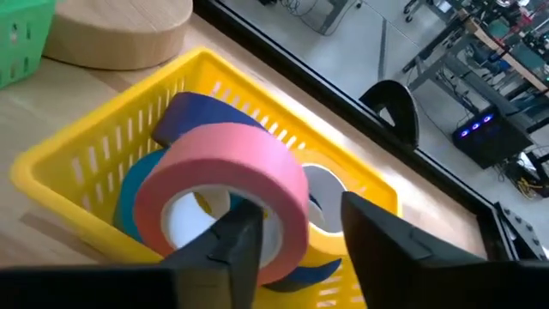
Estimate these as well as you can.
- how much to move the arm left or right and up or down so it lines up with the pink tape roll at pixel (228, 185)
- 2.7 centimeters to the left; 1.5 centimeters up
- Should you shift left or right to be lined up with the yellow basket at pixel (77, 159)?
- Left
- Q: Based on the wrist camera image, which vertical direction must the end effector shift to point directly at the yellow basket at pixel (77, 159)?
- Up
